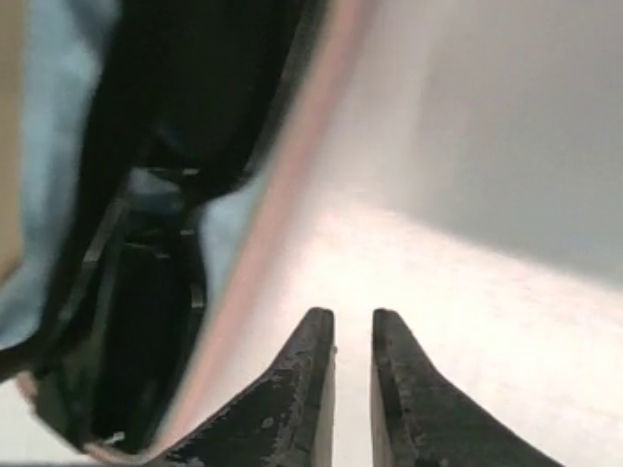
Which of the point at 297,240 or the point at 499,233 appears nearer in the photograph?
the point at 499,233

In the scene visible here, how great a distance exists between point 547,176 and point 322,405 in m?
0.084

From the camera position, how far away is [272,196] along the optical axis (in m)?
0.190

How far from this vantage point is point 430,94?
164 millimetres

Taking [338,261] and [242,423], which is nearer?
[242,423]

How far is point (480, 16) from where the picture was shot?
6.09 inches

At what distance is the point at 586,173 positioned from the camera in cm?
15.5

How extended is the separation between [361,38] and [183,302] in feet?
0.243

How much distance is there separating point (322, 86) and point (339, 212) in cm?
3.0

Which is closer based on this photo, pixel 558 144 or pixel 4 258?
pixel 558 144

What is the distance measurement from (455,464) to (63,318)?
124mm

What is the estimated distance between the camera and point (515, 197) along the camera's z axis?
0.163m

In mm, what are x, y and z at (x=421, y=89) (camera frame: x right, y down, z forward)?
(24, -31, 165)

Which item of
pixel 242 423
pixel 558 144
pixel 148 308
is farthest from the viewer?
pixel 148 308

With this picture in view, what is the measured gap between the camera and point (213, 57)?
153mm

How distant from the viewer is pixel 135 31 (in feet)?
0.481

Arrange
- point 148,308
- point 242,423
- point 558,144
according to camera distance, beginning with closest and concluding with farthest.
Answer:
1. point 242,423
2. point 558,144
3. point 148,308

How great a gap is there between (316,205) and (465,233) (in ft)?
0.122

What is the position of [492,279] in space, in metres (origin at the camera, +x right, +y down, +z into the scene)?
(0.041, 0.010, 0.171)

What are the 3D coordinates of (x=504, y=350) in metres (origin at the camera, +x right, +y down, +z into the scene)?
(0.045, 0.027, 0.176)

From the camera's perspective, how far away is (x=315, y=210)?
0.186 meters

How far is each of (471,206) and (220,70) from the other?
6.1 cm

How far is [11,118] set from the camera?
0.554 feet
